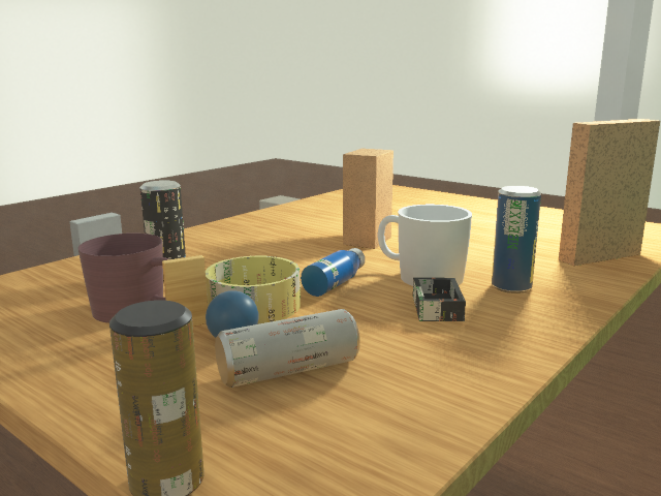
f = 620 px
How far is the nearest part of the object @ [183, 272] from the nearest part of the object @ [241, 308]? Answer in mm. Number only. 31
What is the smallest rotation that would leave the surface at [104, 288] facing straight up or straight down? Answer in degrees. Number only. 86
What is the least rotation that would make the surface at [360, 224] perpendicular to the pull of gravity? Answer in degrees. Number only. 90
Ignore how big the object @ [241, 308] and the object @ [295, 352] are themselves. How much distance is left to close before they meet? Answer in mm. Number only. 35
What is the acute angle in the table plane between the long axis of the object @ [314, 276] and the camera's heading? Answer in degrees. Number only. 32
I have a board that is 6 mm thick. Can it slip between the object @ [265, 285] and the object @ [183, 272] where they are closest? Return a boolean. True
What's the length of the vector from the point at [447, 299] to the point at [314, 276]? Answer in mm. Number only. 175
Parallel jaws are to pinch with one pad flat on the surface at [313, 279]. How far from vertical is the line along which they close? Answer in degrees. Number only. 90
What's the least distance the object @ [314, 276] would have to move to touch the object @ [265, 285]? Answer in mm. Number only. 14
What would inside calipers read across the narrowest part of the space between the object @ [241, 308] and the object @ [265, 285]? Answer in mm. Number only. 14
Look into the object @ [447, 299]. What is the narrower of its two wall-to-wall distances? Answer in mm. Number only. 40
